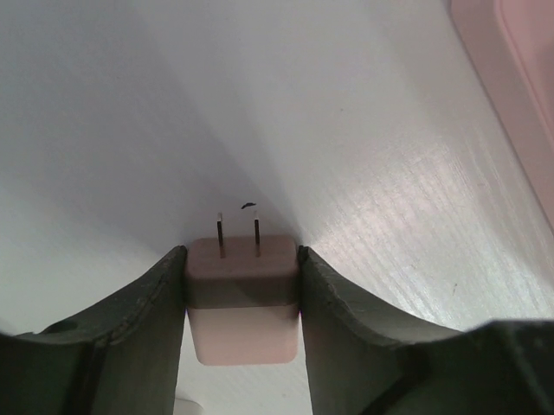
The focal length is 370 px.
point (47,221) depth from viewpoint (mm): 138
viewer distance to point (75,399) (mm): 53
3D dist point (305,305) to point (327,144) (mm): 56
